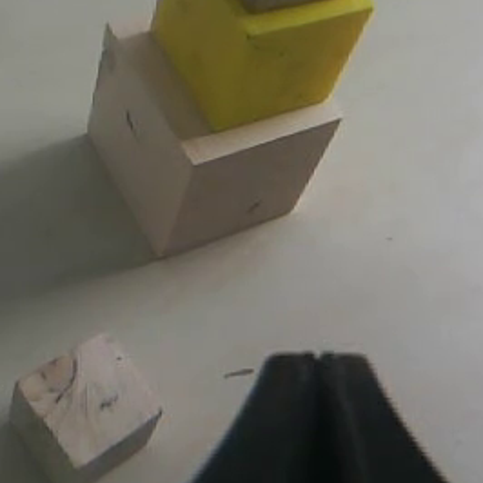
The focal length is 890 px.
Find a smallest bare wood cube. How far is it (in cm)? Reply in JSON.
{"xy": [86, 414], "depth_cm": 32.8}
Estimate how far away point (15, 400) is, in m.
0.334
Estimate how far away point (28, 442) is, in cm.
34.6
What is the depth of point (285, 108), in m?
0.383
